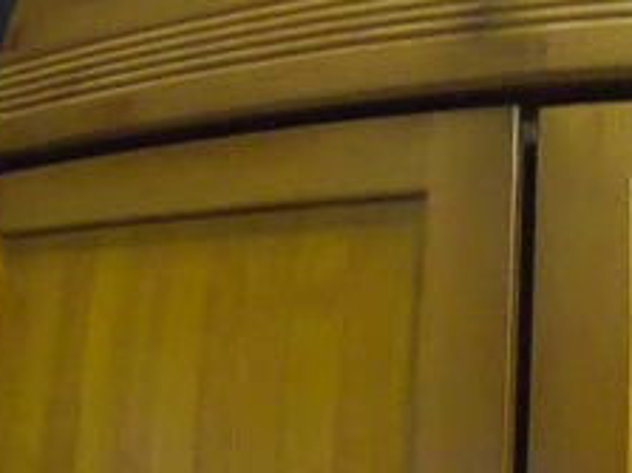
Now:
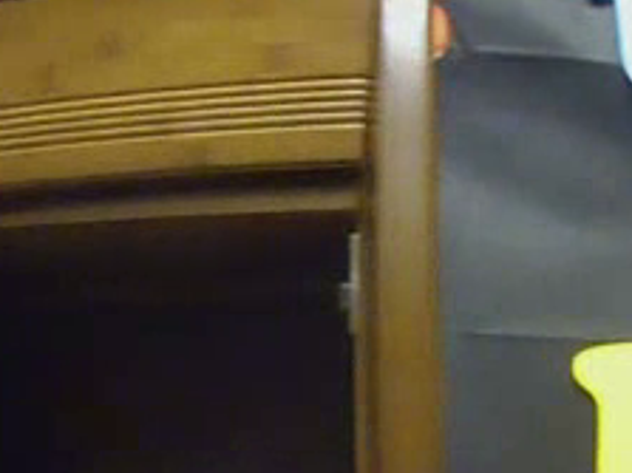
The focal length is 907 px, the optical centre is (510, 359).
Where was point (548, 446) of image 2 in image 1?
out of view
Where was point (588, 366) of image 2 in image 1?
out of view
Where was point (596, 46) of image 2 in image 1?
out of view
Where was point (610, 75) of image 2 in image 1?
out of view
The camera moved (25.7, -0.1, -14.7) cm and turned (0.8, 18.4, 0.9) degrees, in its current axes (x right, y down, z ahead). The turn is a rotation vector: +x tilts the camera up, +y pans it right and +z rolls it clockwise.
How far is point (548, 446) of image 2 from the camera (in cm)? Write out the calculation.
In image 1: out of view, so can't triangulate
Depth by eye ≈ 105.3 cm
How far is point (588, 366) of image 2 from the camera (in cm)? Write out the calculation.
In image 1: out of view, so can't triangulate
Depth by eye ≈ 107.4 cm
